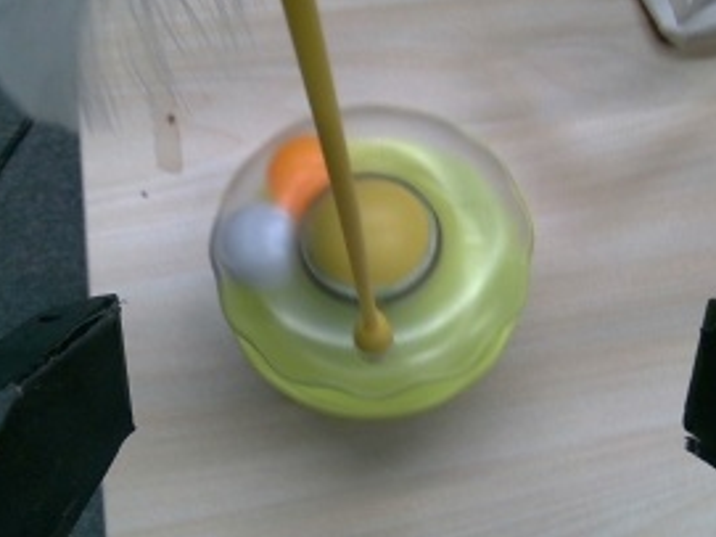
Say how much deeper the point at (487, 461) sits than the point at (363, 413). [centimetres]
3.6cm
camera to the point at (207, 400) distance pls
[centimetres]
19.1cm
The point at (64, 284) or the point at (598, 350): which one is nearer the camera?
The point at (598, 350)
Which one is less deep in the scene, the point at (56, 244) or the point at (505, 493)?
The point at (505, 493)
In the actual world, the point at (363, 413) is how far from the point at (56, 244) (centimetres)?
86.8cm
